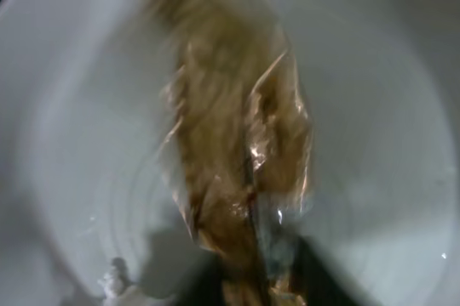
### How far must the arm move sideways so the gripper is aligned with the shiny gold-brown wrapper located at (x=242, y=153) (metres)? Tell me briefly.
For the shiny gold-brown wrapper located at (x=242, y=153): 0.007 m to the left.

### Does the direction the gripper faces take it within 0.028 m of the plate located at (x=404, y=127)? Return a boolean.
False

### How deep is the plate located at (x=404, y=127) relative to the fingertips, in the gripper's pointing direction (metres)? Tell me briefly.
0.014 m from the fingertips.

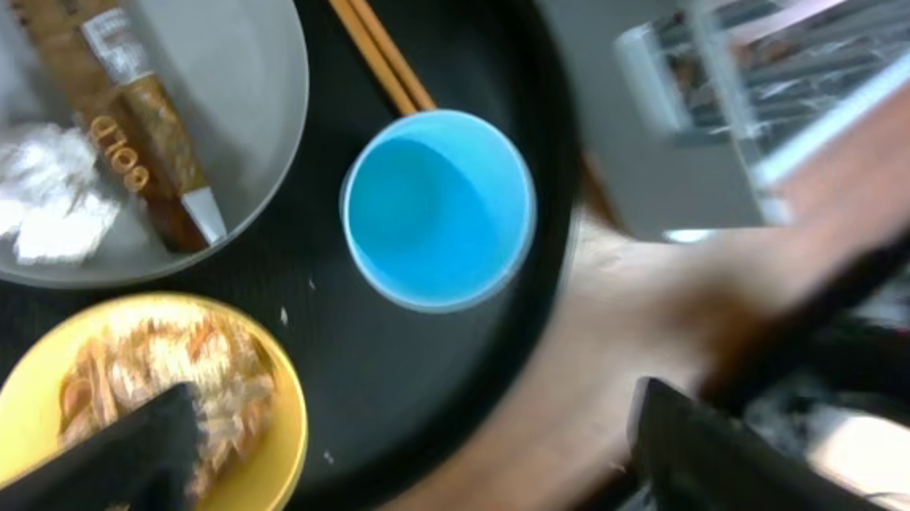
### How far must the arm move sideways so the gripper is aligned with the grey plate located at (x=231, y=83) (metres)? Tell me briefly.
For the grey plate located at (x=231, y=83): 0.093 m to the left.

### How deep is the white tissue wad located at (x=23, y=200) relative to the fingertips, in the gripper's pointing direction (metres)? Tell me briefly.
0.115 m from the fingertips.

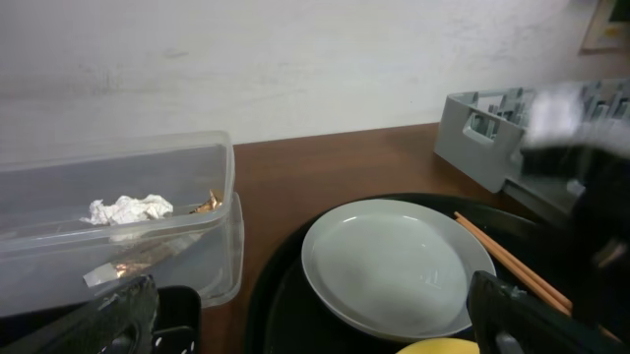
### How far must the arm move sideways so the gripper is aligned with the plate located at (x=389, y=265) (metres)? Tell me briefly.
For the plate located at (x=389, y=265): 0.077 m to the right.

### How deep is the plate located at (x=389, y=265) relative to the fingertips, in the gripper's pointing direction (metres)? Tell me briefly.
0.188 m from the fingertips.

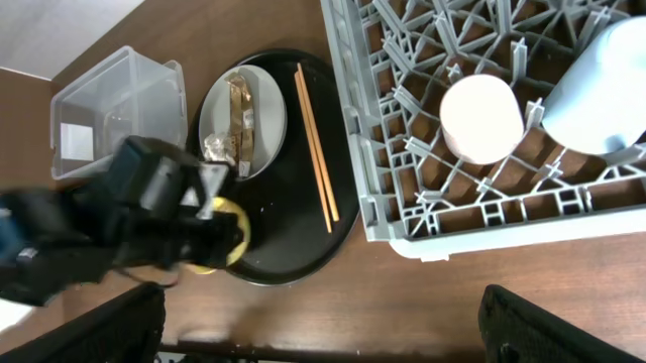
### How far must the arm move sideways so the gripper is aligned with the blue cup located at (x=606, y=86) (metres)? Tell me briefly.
For the blue cup located at (x=606, y=86): 0.210 m to the right.

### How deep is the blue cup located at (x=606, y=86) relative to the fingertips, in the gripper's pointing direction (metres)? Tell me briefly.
0.177 m from the fingertips.

